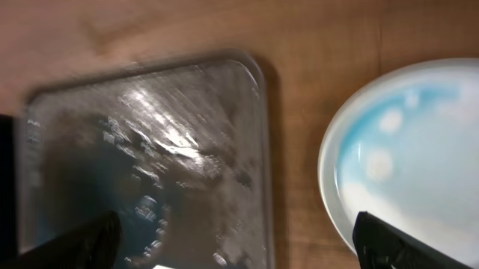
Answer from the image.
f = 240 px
Which side of the fingers is the top plate at (412, 164) on, and how far over? Use cm. Answer: 15.8 centimeters to the right.
Still short of the top plate at (412, 164) after the jaws advance 22 centimeters straight ahead? Answer: No.
